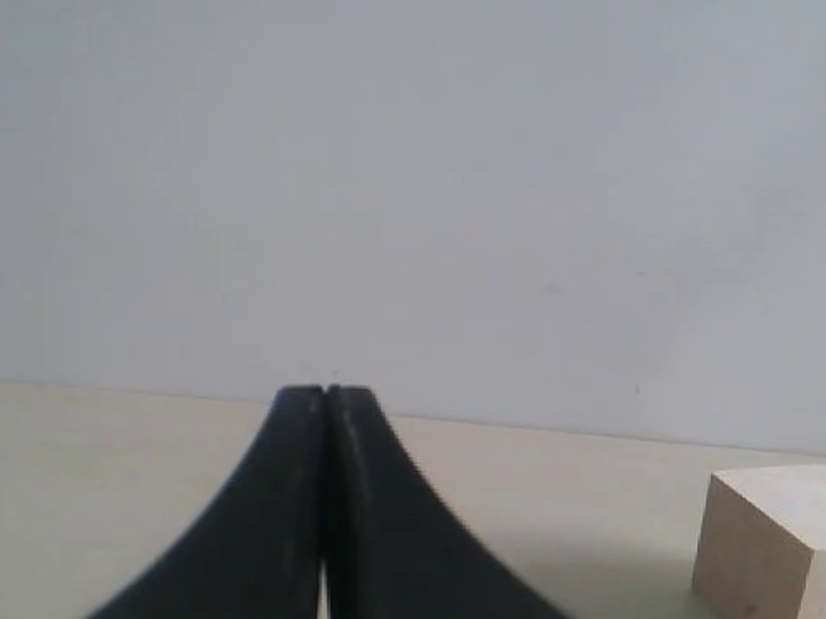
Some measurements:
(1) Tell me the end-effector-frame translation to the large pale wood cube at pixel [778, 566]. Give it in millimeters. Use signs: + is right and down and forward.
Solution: 238, 249, 247
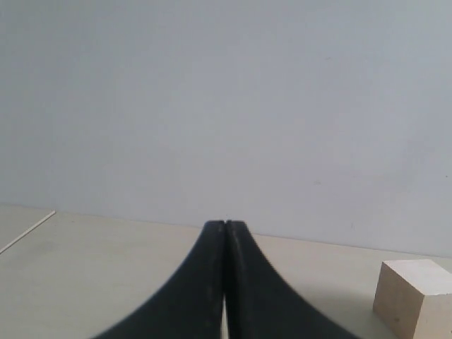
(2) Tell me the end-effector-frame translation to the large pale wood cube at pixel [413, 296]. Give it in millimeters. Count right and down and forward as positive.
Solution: 232, 246, 244
